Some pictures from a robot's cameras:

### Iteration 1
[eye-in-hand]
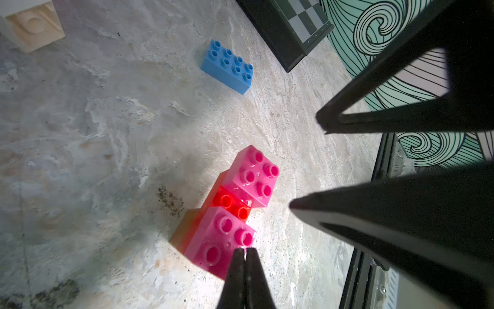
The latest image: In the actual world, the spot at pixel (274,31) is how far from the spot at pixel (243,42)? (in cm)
6.2 cm.

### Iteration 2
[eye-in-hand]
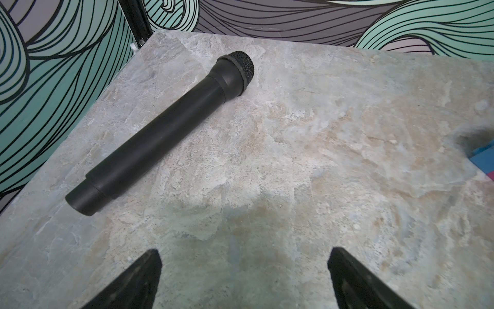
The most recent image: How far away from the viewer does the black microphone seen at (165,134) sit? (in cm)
18.0 cm.
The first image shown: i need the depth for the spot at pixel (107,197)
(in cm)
13.8 cm.
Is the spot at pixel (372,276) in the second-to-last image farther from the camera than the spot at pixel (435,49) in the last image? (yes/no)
No.
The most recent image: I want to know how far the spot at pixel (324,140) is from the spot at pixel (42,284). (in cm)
29.0 cm.
